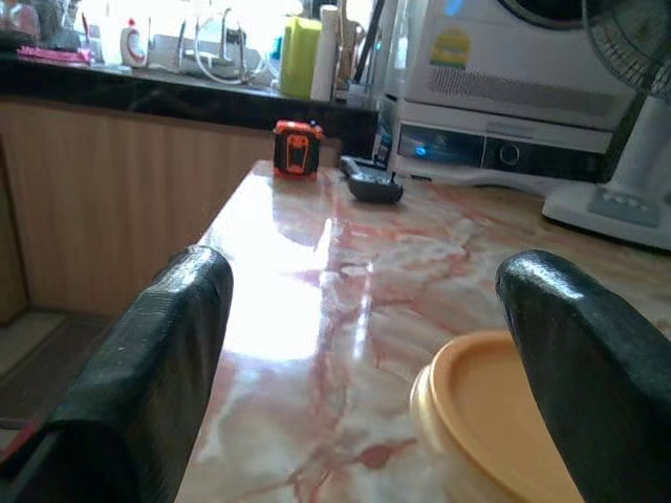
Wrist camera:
[request] From this vantage point, how far off is the point at (x=339, y=308)?
[reply] 338 millimeters.
[request] does the point at (x=275, y=309) exceed 100 millimeters in distance from the camera
Return a boolean.
[reply] True
[request] Camera distance of the point at (x=265, y=269)?
[reply] 380 millimeters.
[request] Say how far the point at (x=275, y=309) is from the point at (x=339, y=308).
[reply] 51 millimeters.
[request] Along the viewing direction, how far away is the point at (x=114, y=156)?
[reply] 1077 millimeters.
[request] What's the camera's distance to the point at (x=121, y=134)?
[reply] 1051 millimeters.
